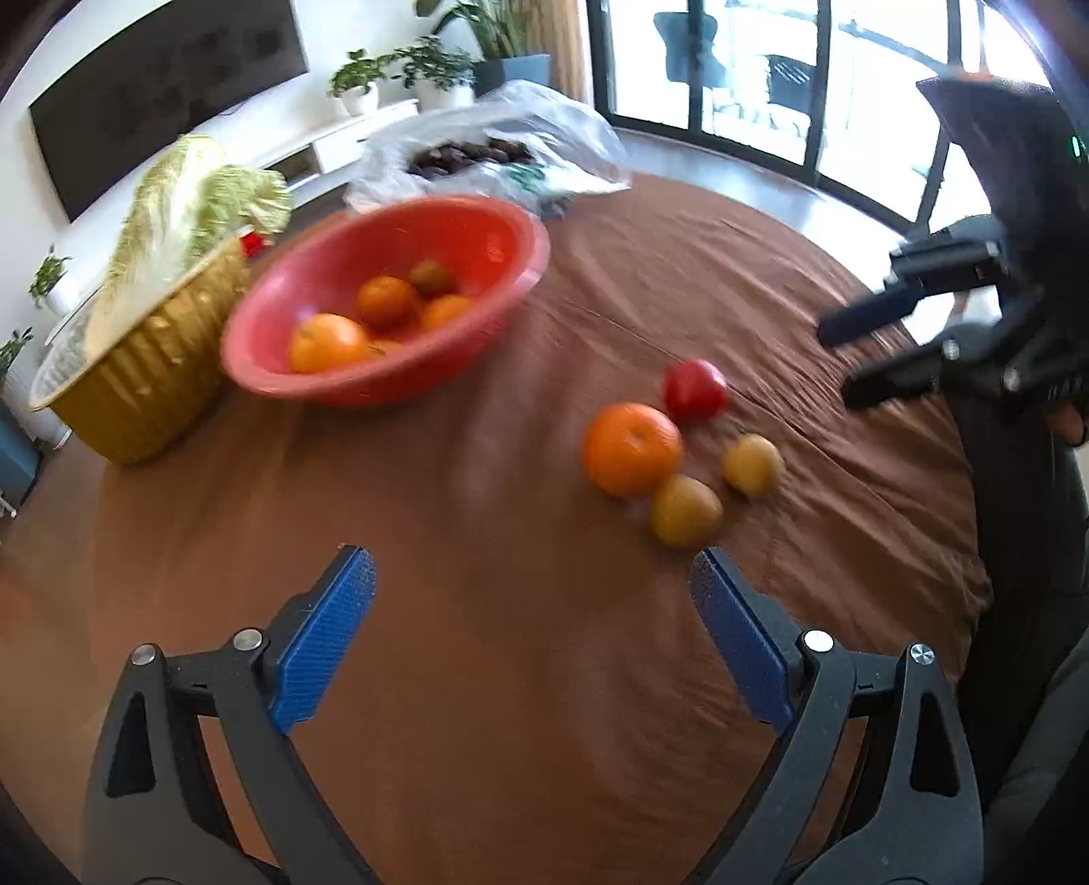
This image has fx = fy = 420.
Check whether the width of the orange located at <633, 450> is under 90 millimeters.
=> Yep.
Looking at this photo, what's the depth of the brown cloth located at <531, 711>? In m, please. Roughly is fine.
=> 0.13 meters.
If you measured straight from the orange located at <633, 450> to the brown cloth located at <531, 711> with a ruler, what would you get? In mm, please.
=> 105 millimeters.
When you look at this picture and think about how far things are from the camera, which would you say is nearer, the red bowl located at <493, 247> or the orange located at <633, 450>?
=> The orange.
